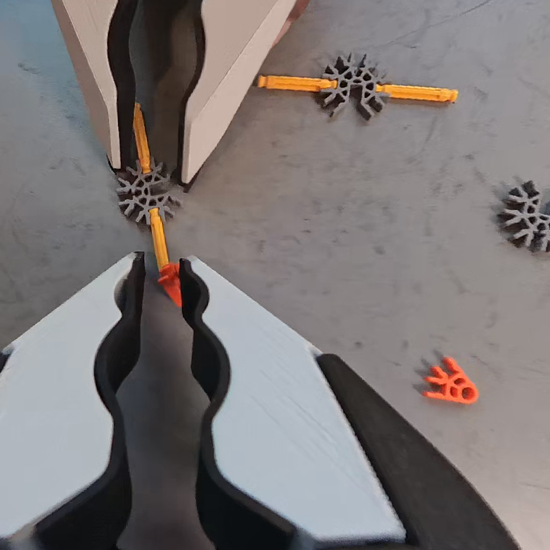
Say how far point (252, 244) is from point (43, 116). Report lengths in inches. A rough figure will do.
approx. 3in
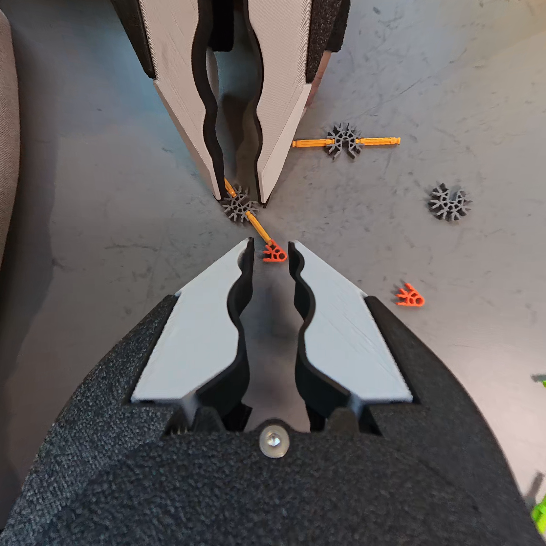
Say how far point (506, 121) is from point (216, 46). Report lengths in inches. A rough figure will do.
approx. 7in
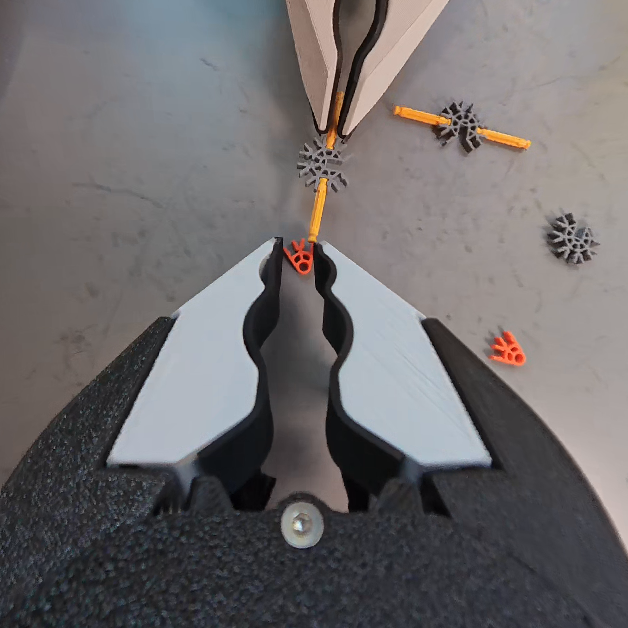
Say how far point (232, 281) is from point (127, 47). Report lengths in inches. A rough figure will do.
approx. 5in
